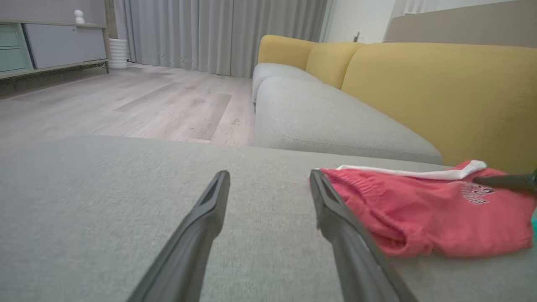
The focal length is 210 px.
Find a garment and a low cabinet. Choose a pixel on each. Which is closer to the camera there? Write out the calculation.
Garment: at (423, 209), depth ~ 21.1 cm
Low cabinet: at (50, 46), depth ~ 156.4 cm
Depths: 21.1 < 156.4
Closer: garment
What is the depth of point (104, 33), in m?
2.180
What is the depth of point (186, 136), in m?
1.215
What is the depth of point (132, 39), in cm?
310.6
